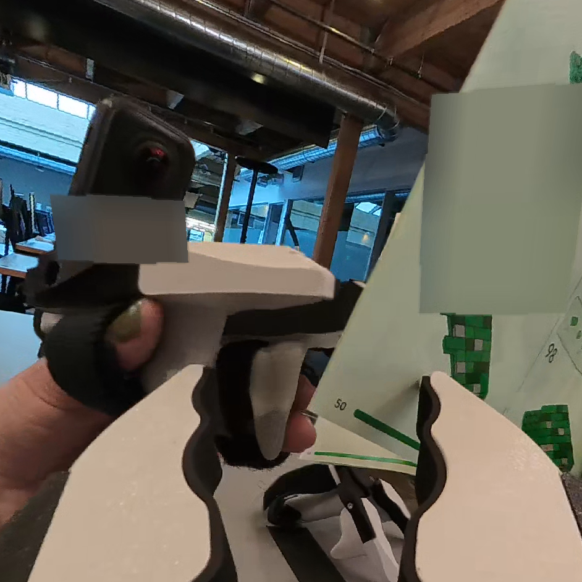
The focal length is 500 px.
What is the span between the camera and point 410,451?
13.6 cm

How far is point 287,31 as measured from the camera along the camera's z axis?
216.24 inches

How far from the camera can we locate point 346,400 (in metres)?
0.128

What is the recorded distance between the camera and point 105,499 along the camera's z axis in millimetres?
80

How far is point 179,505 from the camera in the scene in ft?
0.255
